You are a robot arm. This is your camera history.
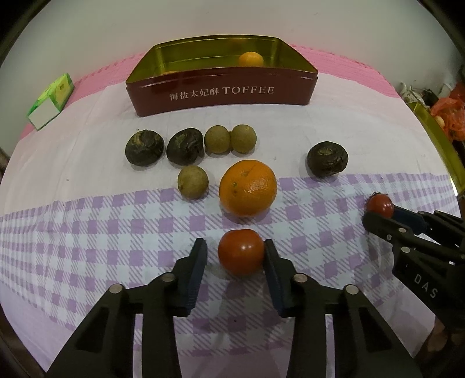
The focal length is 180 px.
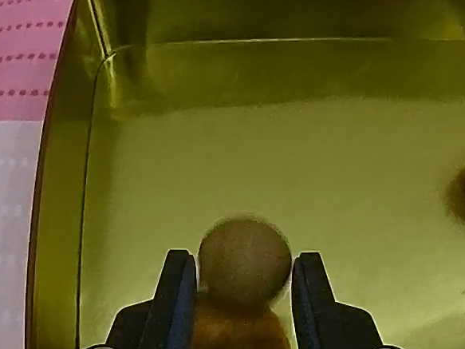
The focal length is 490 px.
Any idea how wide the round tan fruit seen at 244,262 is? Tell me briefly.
I'd estimate 0.02 m.
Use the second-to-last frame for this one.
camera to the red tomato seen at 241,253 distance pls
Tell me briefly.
Roughly 0.10 m from the viewpoint.
